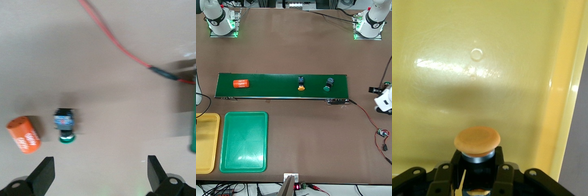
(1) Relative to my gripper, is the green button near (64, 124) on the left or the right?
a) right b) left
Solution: b) left
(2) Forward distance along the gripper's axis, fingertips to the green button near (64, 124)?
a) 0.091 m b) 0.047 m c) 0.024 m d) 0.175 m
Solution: d) 0.175 m
